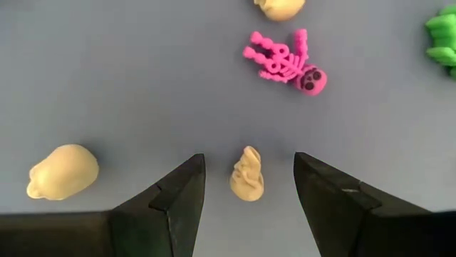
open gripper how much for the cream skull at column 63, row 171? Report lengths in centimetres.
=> I'd estimate 1.8 centimetres.
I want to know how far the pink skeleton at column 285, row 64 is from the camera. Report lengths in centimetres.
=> 8.8 centimetres, roughly.
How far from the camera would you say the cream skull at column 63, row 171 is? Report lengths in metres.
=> About 0.091 metres from the camera.
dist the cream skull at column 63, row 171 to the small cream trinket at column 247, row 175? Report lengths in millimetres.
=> Roughly 75 millimetres.
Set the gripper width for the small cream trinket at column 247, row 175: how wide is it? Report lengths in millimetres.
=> Probably around 13 millimetres.
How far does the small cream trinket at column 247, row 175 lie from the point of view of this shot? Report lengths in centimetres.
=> Its depth is about 10.2 centimetres.
